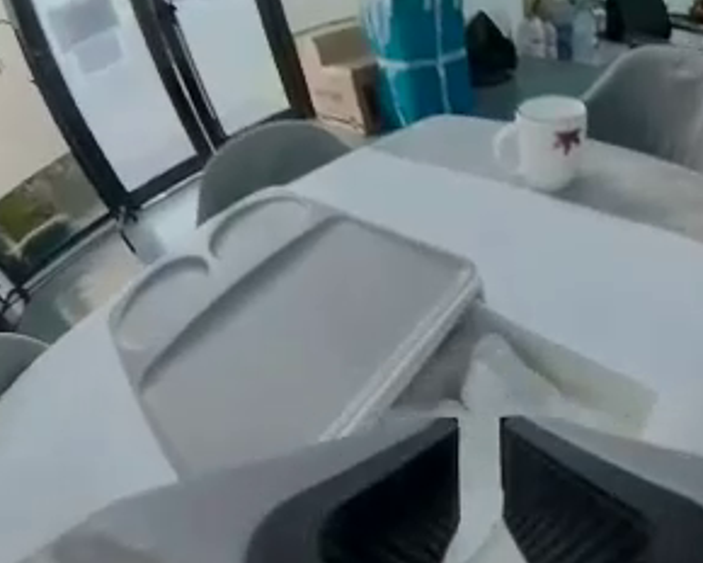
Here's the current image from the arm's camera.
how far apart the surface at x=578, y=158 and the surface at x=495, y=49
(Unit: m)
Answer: They're about 2.56 meters apart.
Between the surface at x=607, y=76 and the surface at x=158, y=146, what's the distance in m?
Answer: It's about 2.59 meters.
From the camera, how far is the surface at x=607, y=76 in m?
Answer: Around 0.56 meters.
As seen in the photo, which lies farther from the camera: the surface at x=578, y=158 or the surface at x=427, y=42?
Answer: The surface at x=427, y=42, it's more distant.
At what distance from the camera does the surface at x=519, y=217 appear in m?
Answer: I'd say 0.33 meters.
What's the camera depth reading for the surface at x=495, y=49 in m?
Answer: The depth is 2.18 meters.
